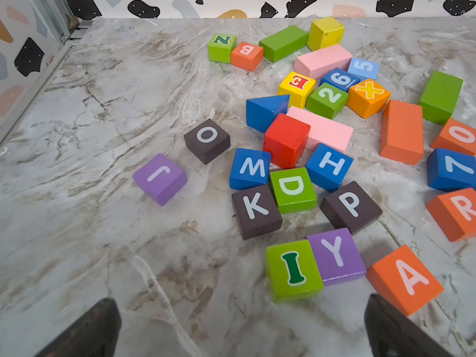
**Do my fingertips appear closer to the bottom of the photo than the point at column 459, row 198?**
yes

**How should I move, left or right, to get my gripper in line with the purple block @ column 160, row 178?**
left

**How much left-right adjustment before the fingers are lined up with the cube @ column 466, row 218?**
0.153 m to the right

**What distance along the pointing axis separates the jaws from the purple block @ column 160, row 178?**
roughly 0.106 m

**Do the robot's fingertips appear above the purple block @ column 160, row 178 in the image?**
no

